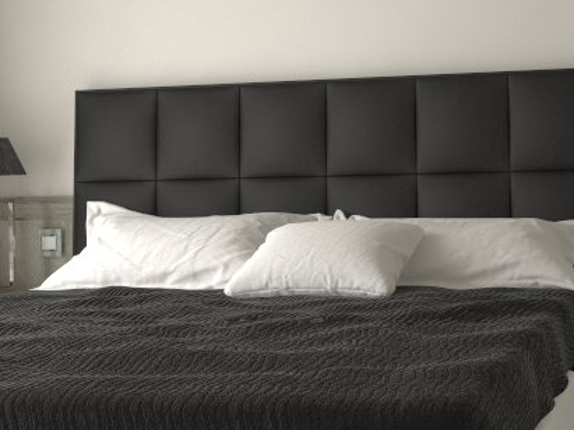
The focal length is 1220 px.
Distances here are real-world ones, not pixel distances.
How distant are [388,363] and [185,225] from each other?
2.34 meters

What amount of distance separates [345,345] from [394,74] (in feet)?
7.90

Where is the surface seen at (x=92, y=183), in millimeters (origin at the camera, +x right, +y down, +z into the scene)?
(-874, -147, 5622)

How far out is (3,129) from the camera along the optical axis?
5902mm

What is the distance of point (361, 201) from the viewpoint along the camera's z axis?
5185 millimetres

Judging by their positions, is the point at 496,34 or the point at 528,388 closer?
the point at 528,388

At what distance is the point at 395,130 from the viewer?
16.9ft

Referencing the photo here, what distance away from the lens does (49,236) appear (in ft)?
19.0

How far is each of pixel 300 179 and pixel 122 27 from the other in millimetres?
1159

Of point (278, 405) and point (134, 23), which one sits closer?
point (278, 405)

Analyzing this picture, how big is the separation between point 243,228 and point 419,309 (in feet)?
4.73

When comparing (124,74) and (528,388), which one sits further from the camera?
(124,74)

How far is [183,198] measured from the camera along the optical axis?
545 cm

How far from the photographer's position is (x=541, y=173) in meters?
4.97

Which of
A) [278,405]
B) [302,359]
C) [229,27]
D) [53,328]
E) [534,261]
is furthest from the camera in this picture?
[229,27]

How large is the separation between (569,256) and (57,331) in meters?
2.12

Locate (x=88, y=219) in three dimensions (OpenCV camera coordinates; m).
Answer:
(-0.88, 0.02, 5.53)

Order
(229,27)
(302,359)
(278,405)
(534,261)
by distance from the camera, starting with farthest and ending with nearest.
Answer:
(229,27)
(534,261)
(302,359)
(278,405)

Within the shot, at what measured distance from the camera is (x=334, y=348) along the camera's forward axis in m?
3.01

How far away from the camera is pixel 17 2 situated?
5855 mm

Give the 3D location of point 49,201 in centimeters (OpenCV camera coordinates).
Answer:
(-110, -7, 581)

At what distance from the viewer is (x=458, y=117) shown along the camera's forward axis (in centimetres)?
505

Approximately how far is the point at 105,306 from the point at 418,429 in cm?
210
